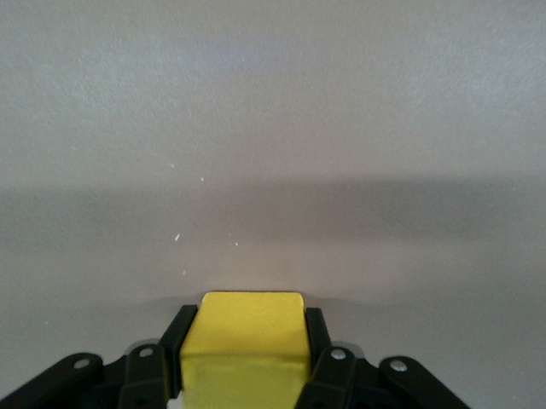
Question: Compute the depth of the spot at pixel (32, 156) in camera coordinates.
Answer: 153 mm.

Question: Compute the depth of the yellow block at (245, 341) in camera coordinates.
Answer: 128 mm.

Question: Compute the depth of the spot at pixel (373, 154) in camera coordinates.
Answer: 153 mm.

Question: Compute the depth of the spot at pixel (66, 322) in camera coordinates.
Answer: 170 mm.

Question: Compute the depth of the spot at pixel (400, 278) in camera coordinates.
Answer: 165 mm.

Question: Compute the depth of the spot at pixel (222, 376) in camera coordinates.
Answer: 122 mm.

